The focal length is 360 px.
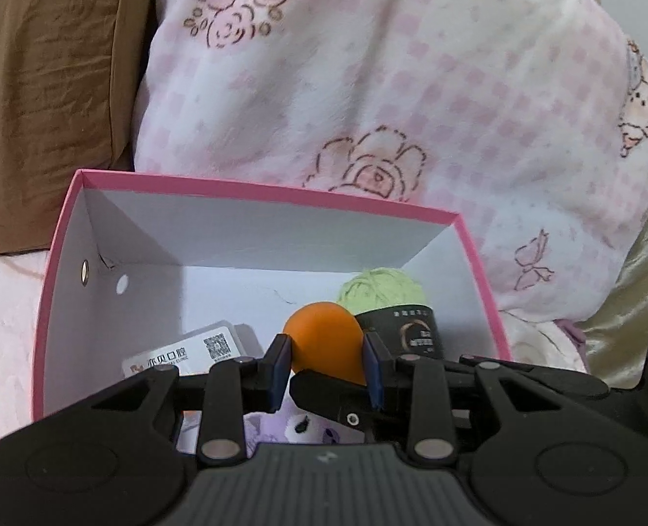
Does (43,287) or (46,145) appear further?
(46,145)

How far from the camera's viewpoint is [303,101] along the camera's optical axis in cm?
23.5

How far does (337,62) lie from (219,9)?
0.293ft

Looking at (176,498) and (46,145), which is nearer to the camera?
(176,498)

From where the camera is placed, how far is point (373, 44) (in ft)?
0.712

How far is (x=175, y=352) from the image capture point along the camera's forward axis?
0.721 ft

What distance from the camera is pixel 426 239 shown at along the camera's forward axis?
1.017 ft

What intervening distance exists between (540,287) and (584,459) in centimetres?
37.5

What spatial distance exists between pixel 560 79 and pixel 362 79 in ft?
0.609

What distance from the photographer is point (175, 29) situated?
19.9 cm

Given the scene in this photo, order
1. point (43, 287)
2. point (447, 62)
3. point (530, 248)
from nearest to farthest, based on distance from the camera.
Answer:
point (43, 287) → point (447, 62) → point (530, 248)

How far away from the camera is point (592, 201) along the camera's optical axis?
32.4 cm

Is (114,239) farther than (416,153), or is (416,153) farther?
(416,153)

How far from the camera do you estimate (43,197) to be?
198 mm

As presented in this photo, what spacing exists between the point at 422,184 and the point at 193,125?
0.623 ft

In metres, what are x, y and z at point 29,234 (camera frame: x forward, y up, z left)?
(0.209, 0.021, 0.225)

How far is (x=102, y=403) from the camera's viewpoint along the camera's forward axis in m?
0.068

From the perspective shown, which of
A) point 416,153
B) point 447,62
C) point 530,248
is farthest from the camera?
point 530,248

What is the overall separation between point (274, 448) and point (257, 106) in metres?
0.221

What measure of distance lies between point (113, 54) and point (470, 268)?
31.1 cm

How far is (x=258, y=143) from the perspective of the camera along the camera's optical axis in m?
0.248

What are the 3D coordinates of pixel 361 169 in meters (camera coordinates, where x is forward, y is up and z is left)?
(0.278, 0.073, -0.029)

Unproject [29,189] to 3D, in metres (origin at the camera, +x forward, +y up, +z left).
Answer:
(0.187, 0.051, 0.205)
